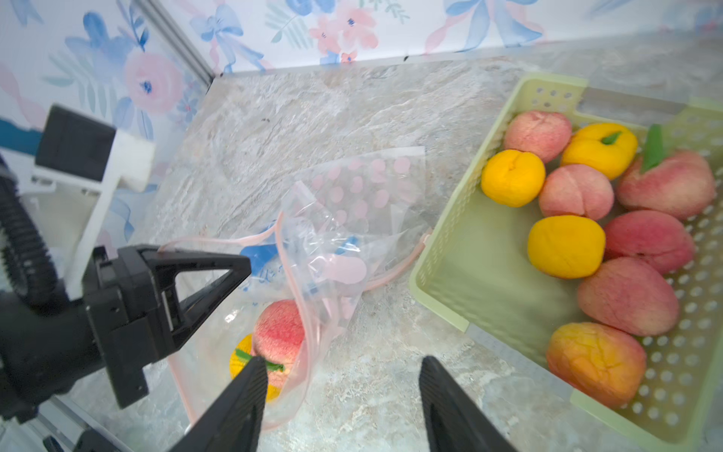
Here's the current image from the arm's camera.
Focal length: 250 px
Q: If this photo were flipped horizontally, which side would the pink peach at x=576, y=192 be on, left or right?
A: Left.
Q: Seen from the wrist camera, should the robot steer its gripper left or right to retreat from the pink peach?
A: Left.
